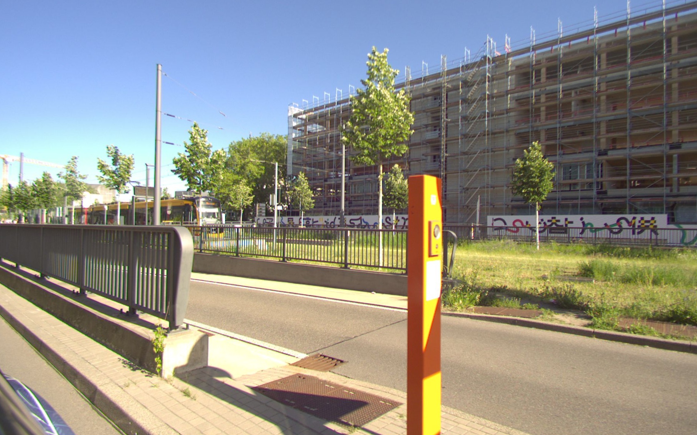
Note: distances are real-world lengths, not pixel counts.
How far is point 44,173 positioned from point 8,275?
37.0 m

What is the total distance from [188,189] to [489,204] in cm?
3641

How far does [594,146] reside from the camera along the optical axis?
4275cm

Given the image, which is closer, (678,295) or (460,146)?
(678,295)

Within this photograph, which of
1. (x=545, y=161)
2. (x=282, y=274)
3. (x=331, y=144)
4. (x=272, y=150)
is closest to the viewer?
(x=282, y=274)

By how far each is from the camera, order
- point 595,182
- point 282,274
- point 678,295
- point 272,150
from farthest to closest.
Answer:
point 272,150 > point 595,182 > point 282,274 > point 678,295

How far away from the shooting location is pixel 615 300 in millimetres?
7466

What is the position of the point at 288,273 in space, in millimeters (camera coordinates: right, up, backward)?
(-1695, -1544, -10834)

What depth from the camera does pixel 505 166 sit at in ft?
137

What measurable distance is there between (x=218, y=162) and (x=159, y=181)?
5.87 meters

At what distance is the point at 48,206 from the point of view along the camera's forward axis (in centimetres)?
3635

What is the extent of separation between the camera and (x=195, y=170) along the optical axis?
1611 cm

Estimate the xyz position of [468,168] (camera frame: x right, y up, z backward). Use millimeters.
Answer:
(13609, 5448, -43604)

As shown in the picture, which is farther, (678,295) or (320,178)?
(320,178)

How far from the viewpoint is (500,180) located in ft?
144

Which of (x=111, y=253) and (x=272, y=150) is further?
(x=272, y=150)

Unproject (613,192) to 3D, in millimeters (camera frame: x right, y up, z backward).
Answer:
(25284, 2339, -36751)

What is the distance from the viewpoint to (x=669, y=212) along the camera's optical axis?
111 feet

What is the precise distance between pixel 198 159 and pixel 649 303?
52.9 ft

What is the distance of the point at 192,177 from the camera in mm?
16476

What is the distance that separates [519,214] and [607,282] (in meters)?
34.2

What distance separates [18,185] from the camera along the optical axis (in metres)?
46.8

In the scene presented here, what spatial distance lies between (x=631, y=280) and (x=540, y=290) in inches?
163
